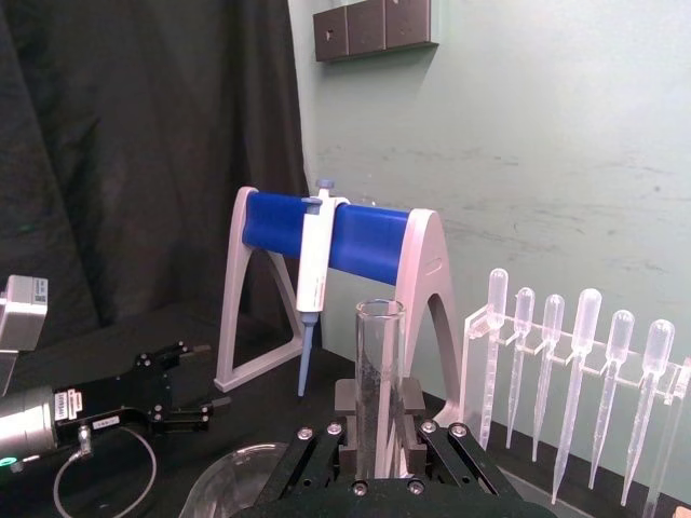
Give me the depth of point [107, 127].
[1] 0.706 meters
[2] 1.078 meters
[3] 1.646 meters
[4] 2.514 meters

1

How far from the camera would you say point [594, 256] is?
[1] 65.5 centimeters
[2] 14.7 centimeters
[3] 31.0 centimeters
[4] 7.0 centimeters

1

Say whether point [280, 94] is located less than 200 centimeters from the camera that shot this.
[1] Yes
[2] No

1

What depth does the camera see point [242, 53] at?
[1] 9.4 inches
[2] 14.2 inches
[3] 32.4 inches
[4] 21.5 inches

3

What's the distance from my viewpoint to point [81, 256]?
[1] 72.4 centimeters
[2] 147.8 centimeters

1

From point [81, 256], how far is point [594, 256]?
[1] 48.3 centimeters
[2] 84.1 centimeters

2

